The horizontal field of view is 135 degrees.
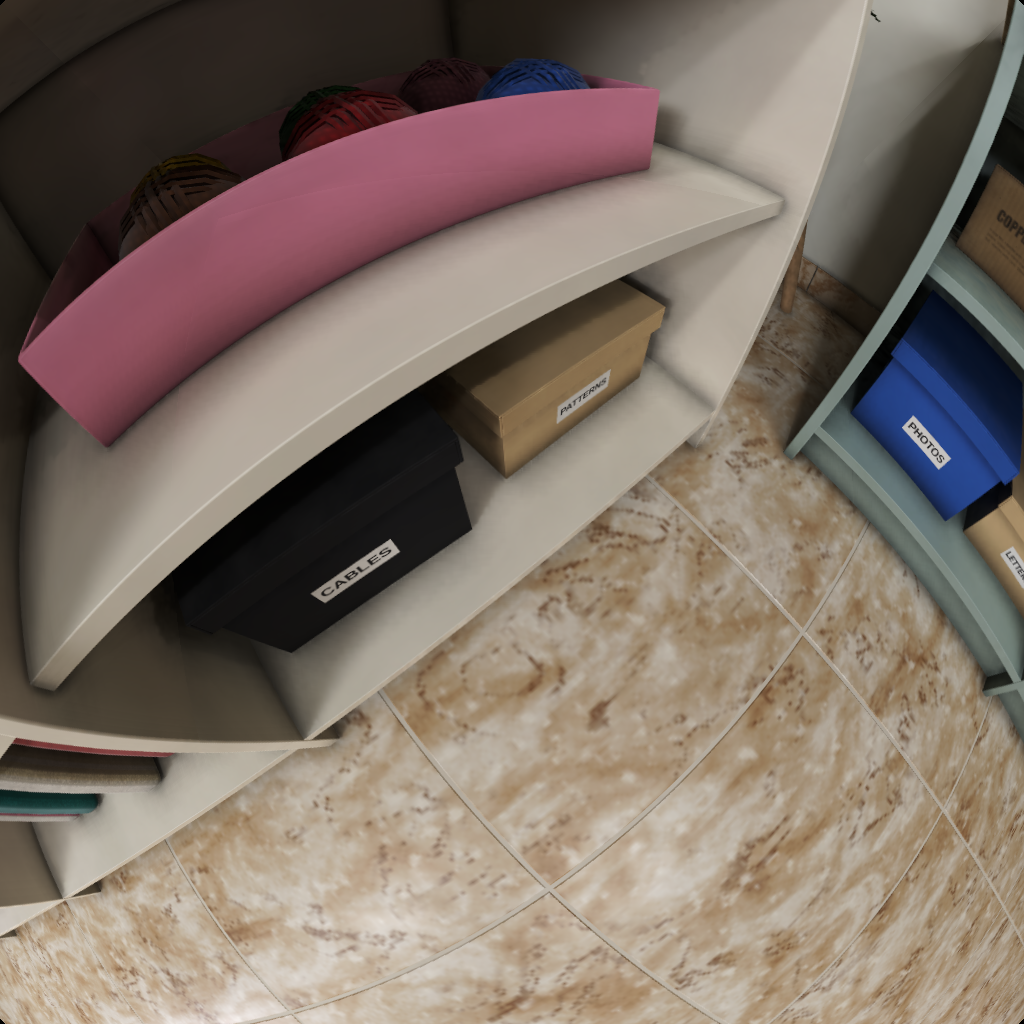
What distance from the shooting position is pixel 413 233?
19.1 cm

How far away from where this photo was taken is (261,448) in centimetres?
13.9

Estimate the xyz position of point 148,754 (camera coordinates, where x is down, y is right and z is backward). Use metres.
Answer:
(0.239, -0.359, -0.273)

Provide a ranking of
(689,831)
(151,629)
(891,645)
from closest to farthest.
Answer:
(151,629) → (689,831) → (891,645)

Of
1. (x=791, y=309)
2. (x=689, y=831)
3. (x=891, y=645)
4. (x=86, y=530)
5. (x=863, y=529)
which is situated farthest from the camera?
(x=791, y=309)

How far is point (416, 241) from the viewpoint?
19.7 cm

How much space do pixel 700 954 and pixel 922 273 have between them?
0.753 meters

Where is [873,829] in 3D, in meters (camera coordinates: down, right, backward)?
(0.405, 0.462, -0.306)

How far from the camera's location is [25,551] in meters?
0.123

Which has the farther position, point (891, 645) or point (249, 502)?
point (891, 645)

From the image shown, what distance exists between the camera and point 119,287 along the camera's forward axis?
0.350 ft

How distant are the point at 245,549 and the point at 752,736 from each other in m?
0.521

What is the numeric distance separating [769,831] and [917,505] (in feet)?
1.515

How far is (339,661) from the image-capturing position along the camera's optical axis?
36.7 cm

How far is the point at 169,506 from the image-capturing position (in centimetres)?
13.0

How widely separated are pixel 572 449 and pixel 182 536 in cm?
38.8

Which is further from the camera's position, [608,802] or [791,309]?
[791,309]

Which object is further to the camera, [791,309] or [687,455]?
[791,309]

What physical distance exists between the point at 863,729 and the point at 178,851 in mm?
901

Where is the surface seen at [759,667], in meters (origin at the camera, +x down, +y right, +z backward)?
(0.180, 0.287, -0.425)

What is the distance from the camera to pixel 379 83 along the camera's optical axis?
282 millimetres

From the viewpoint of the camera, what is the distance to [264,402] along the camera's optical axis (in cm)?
14.9

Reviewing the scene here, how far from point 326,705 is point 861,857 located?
0.668 metres
